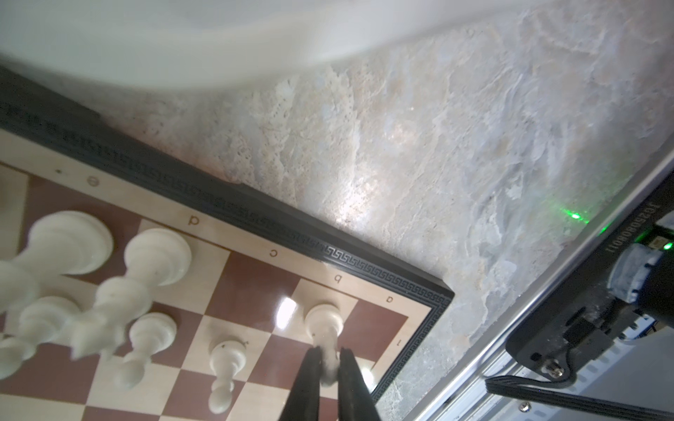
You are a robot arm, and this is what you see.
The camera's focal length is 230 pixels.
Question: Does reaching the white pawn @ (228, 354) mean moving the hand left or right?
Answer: left

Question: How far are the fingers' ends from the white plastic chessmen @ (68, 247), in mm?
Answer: 93 millimetres

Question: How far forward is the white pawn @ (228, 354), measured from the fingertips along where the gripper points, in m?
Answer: 0.009 metres

